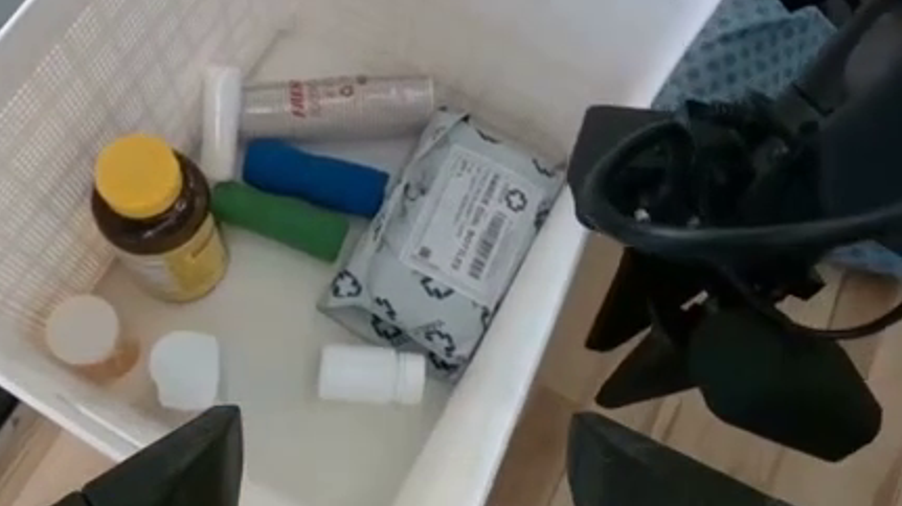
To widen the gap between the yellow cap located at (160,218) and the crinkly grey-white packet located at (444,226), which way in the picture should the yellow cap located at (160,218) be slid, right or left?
Left.
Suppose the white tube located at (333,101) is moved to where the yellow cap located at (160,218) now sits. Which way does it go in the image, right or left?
Left.
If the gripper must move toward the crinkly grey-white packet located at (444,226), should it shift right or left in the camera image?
Right.
